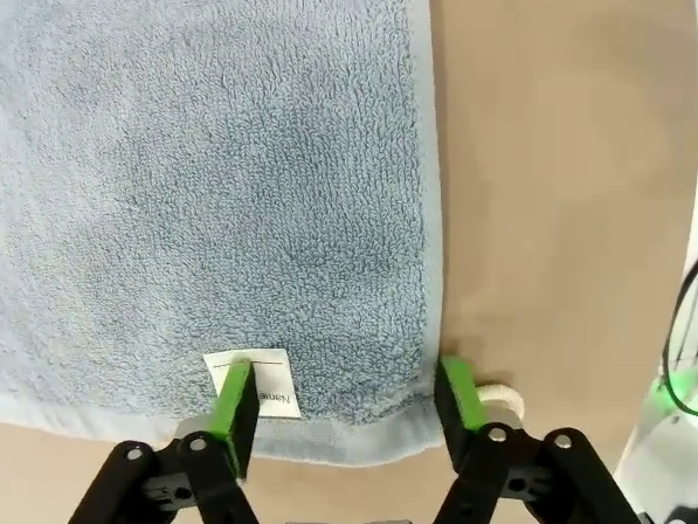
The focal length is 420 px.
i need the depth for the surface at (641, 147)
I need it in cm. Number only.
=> 11.7
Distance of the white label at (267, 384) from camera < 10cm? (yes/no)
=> no
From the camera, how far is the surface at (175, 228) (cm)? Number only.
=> 13.0
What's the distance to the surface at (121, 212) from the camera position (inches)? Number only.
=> 5.0
